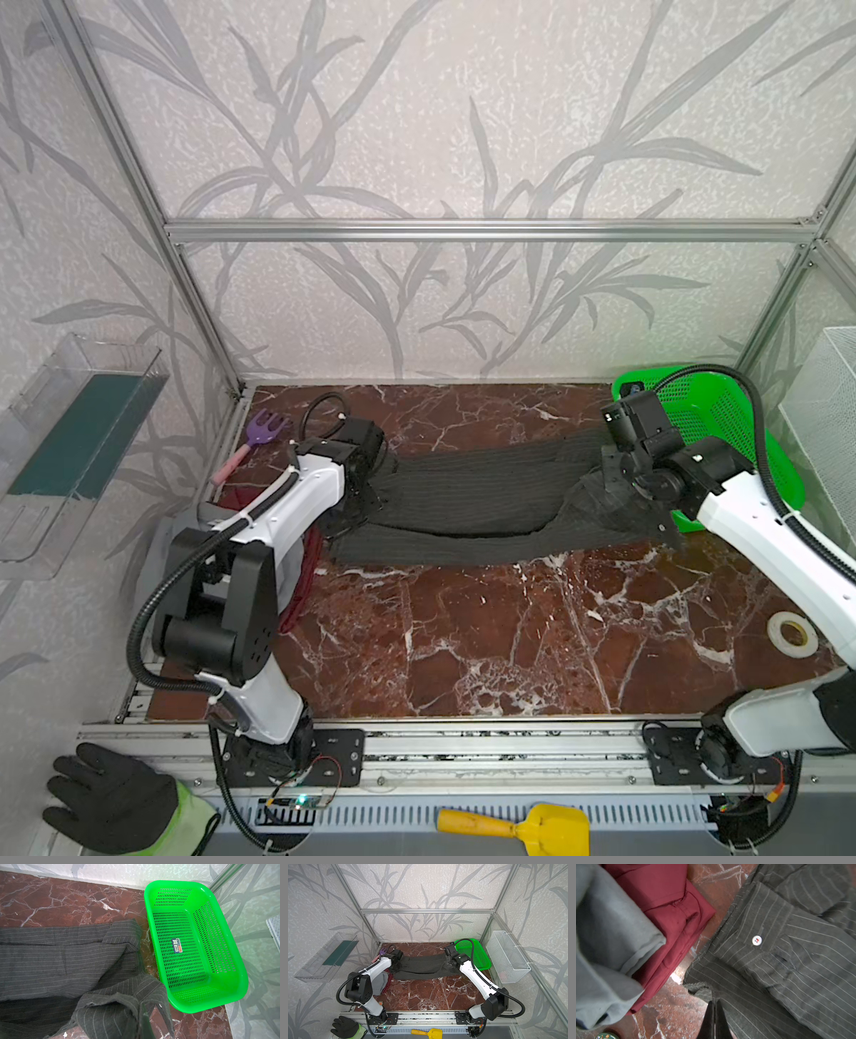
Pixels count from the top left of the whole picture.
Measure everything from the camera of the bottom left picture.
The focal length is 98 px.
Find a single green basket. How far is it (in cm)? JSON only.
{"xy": [236, 961], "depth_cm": 29.4}
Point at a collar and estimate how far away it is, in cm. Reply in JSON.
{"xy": [121, 935], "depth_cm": 31.6}
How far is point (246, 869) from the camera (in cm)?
35.2
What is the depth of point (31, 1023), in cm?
24.1
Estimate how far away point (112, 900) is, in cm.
39.3
